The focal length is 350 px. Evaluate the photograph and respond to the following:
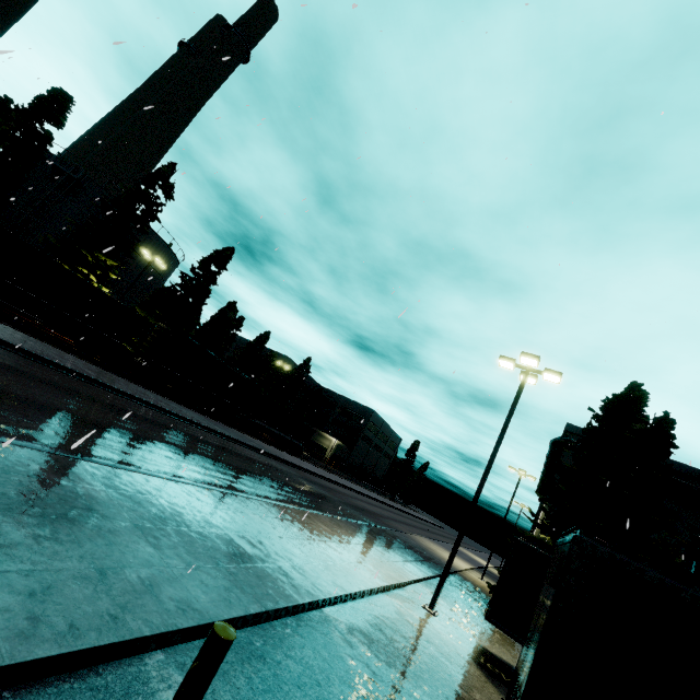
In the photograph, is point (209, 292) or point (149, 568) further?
point (209, 292)

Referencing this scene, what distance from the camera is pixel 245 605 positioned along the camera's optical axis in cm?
580

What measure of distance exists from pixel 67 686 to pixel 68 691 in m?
0.06

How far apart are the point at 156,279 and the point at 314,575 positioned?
42.5 m

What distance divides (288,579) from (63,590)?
4768mm

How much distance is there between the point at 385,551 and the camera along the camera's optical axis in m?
17.1

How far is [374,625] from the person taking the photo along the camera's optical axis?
843 cm

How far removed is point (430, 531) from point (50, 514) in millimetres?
60229

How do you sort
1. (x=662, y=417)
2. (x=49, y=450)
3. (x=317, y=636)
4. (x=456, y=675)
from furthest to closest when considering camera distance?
1. (x=662, y=417)
2. (x=456, y=675)
3. (x=49, y=450)
4. (x=317, y=636)

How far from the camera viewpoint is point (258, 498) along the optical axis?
13141mm

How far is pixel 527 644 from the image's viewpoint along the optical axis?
5.00 m

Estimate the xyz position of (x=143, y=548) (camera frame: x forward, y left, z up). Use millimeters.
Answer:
(5738, 3380, -3255)

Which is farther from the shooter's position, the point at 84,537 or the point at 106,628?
the point at 84,537

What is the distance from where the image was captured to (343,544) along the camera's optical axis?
13.8 meters

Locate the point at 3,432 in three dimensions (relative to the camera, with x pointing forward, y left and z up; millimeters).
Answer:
(7551, 7468, -1782)

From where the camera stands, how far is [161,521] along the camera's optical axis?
702 centimetres

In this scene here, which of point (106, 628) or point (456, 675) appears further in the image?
point (456, 675)

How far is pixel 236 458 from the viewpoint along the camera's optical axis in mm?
20688

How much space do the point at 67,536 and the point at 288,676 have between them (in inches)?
147

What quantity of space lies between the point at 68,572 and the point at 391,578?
11.3 metres

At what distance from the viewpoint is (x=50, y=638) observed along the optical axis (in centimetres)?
338

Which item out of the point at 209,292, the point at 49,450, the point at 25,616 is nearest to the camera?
the point at 25,616

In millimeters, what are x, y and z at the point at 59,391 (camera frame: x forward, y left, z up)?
(13273, 11013, -1555)
